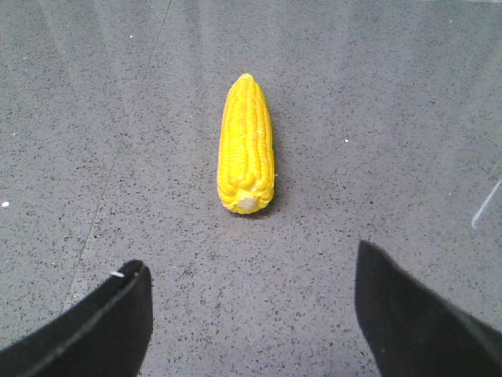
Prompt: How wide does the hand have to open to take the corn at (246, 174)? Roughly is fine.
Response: 4 cm

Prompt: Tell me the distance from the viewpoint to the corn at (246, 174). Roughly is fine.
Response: 30 cm

